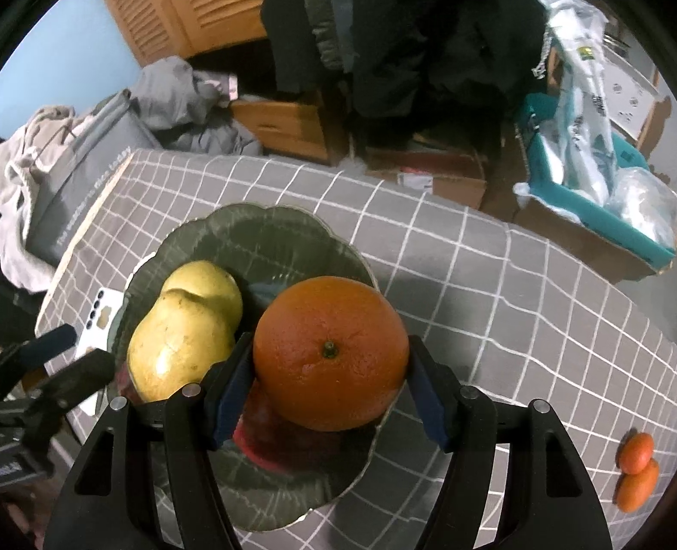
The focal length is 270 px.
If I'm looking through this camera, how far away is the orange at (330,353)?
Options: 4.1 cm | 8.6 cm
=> 8.6 cm
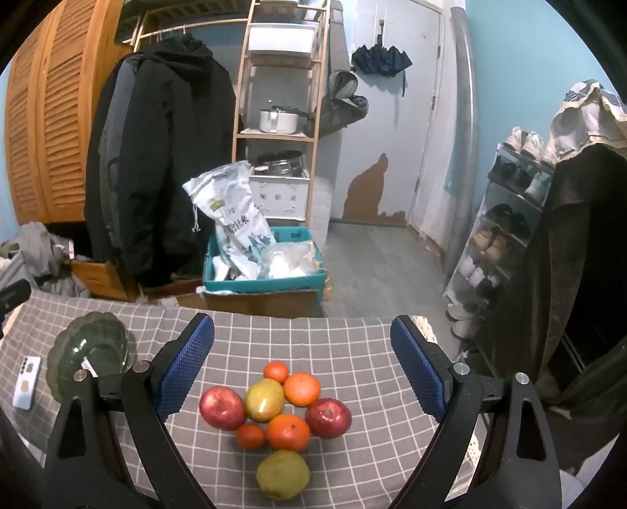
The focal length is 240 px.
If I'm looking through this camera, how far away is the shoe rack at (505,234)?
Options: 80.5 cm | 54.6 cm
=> 80.5 cm
